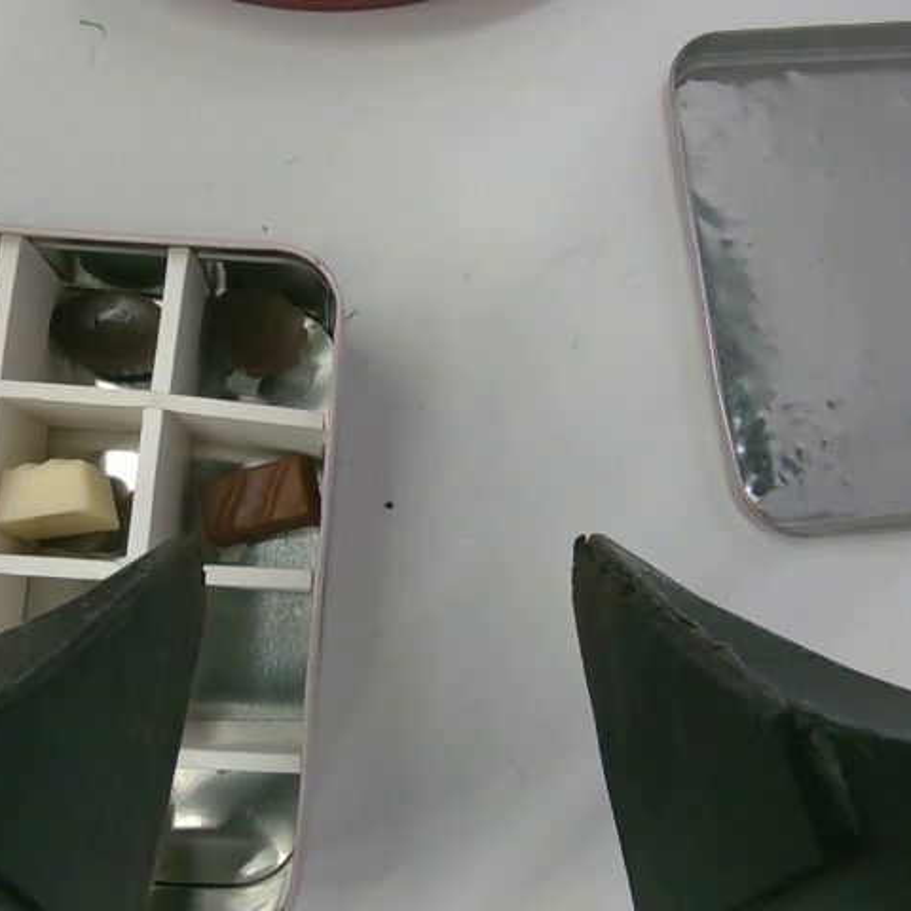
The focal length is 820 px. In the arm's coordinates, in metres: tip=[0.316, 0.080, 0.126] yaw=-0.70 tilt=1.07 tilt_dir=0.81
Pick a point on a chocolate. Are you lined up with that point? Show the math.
Chocolate: at (260, 501)
Going straight down, the gripper lands at: (350, 575)
Error right in the image ~ -0.027 m
Error up in the image ~ 0.020 m
Image right, in the arm's axes = (cos(yaw), sin(yaw)) = (cos(-0.70), sin(-0.70)) = (0.765, -0.644)
Image up, in the arm's axes = (-sin(yaw), cos(yaw)) = (0.644, 0.765)
Move = error right * image right + error up * image up = -0.027 * (0.765, -0.644) + 0.020 * (0.644, 0.765) = (-0.008, 0.033) m
Goal = tip + move = (0.316, 0.080) + (-0.008, 0.033) = (0.308, 0.113) m
Length of the move = sqrt((-0.008)**2 + 0.033**2) = 0.034 m
Lined up (within 0.02 m)? 0.034 >= 0.02, so no
